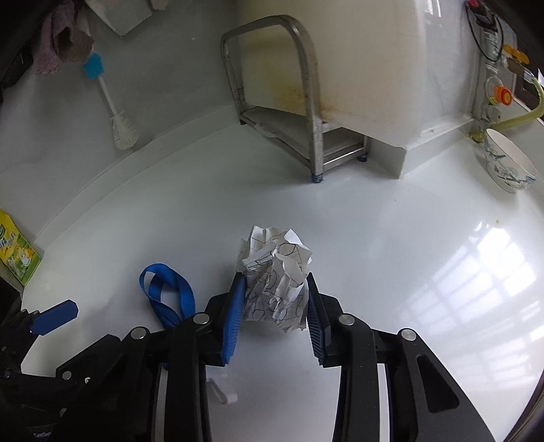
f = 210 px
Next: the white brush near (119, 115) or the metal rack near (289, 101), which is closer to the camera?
the metal rack

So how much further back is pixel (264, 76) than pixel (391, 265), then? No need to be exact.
around 51 mm

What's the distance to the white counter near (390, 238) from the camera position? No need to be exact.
around 159 mm

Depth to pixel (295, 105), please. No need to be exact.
around 176 mm

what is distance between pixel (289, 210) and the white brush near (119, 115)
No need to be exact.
around 302 mm

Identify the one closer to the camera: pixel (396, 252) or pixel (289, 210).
pixel (396, 252)

